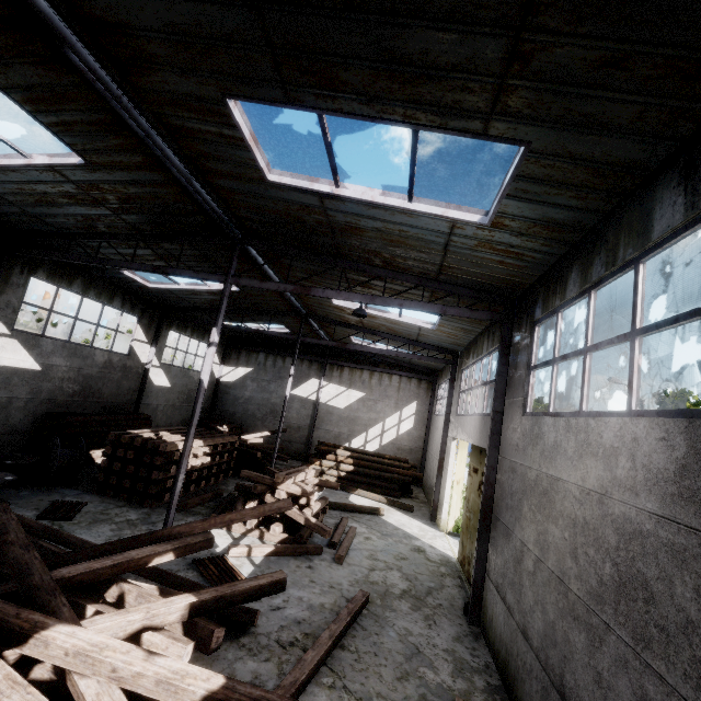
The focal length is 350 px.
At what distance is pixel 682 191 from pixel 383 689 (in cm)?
807

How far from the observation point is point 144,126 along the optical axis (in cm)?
641

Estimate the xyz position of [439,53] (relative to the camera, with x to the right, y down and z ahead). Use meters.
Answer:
(0.96, -3.20, 3.77)

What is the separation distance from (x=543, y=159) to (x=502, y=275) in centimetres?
373

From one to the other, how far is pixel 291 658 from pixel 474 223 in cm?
834

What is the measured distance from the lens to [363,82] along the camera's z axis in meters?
4.38

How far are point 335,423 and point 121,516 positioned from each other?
1568 cm

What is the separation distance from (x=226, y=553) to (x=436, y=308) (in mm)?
8566

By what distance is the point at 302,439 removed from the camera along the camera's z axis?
24984 mm

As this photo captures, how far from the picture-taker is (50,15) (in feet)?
15.3

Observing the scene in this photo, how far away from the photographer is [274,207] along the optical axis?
26.9 feet

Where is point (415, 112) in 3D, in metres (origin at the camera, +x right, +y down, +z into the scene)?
(0.85, -3.11, 4.57)

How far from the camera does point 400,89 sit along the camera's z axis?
4.32m

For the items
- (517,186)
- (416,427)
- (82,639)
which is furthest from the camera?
(416,427)

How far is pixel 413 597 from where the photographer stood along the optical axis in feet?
28.8

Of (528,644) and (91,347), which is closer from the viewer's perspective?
(528,644)

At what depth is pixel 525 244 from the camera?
22.2 feet

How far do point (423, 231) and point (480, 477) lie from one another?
755 cm

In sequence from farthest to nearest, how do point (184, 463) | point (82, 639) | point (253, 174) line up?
point (184, 463)
point (253, 174)
point (82, 639)

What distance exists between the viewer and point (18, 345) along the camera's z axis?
488 inches

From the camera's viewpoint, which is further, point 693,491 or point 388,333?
point 388,333

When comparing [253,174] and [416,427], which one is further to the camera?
[416,427]

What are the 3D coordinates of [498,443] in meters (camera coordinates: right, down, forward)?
(3.65, 2.28, 8.62)
